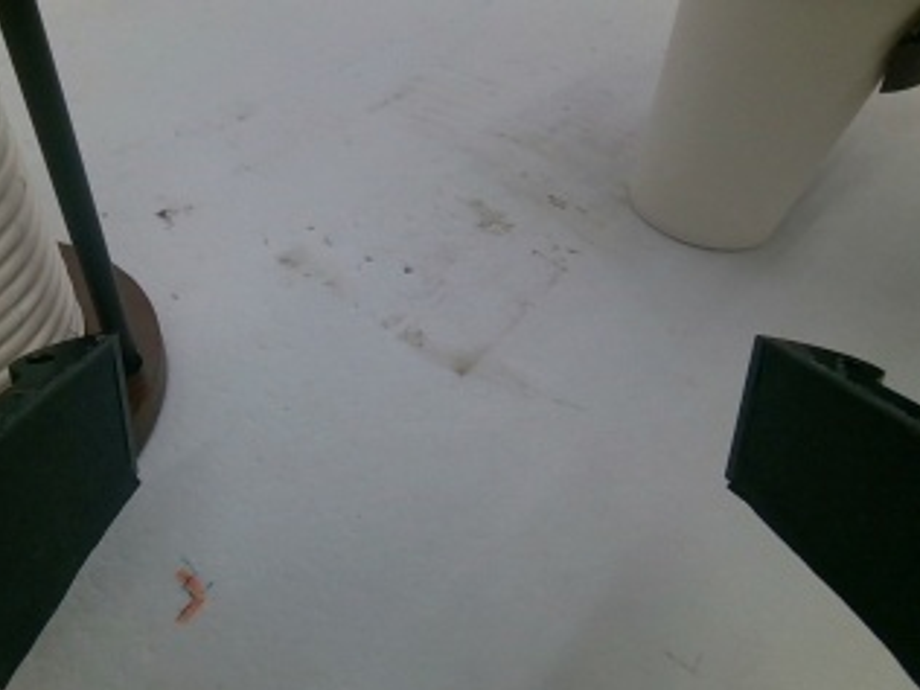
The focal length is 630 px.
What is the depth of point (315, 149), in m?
0.258
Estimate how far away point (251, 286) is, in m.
0.199
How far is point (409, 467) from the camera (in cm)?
15.8
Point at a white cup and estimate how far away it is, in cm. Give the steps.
Position in the image: (772, 65)
Endpoints: (671, 42), (833, 139)
Size in the image = sqrt((833 - 671)**2 + (139 - 42)**2) = 189 px
Physical size ~ 5.8 cm
Depth = focal length * physical size / size in the image = 630 * 5.8 / 189 = 19.3 cm
